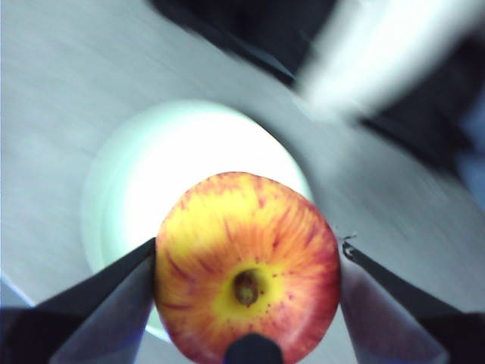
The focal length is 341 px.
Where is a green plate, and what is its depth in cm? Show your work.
Position in the image: (190, 174)
Opposite edges: (80, 204), (276, 140)
Apparent span = √((276 − 80)² + (204 − 140)²) = 206 px
True span ≈ 20.6 cm
Depth = focal length × true span / apparent span = 341 × 20.6 / 206 = 34.1 cm
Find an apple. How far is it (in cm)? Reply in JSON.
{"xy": [247, 265], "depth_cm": 10.6}
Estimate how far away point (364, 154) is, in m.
0.307
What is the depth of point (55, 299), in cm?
8.3
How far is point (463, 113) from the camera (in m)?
0.285
